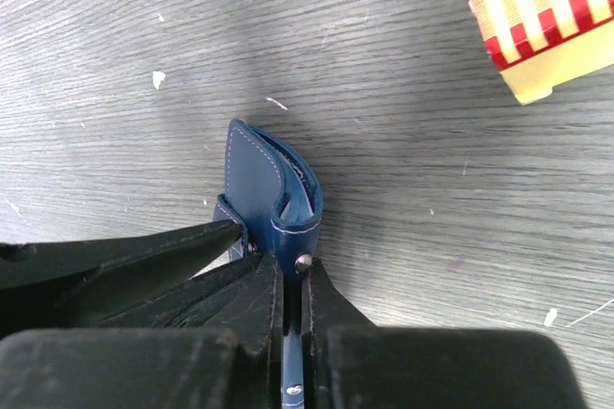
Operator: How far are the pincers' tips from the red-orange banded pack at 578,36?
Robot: 107 millimetres
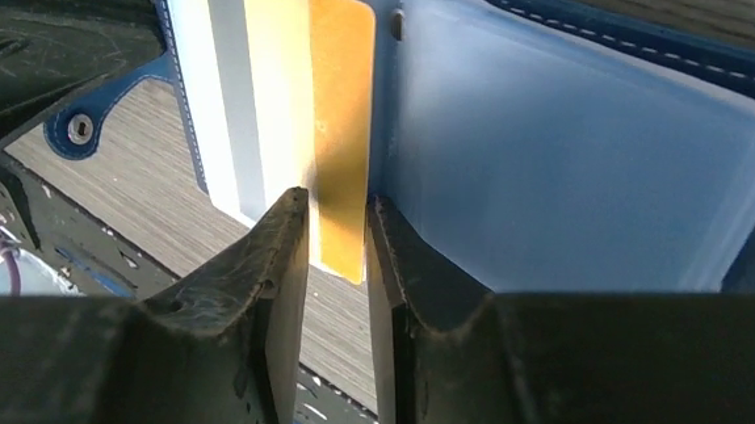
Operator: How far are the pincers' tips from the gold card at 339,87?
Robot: 36 millimetres
